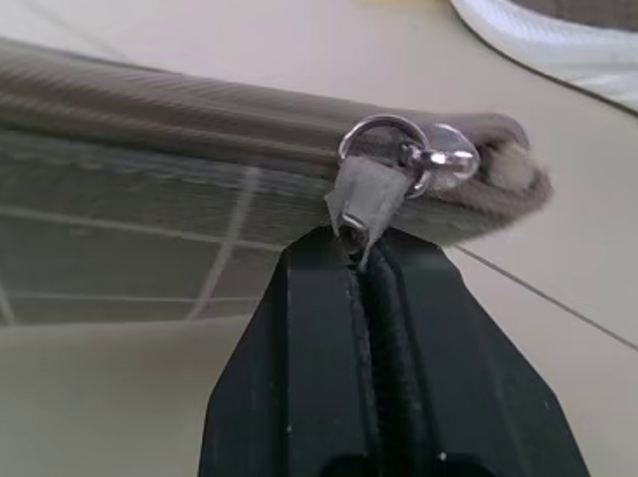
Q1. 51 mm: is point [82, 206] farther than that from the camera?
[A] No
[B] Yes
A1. [B]

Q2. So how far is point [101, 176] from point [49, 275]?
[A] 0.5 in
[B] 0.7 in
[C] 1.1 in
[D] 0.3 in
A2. [C]

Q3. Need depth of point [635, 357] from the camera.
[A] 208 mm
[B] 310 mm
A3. [A]

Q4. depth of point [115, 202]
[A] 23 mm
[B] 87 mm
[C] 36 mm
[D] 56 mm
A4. [B]

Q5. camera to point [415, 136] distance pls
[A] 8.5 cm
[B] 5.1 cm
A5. [A]

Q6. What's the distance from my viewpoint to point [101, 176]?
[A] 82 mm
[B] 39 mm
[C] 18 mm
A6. [A]

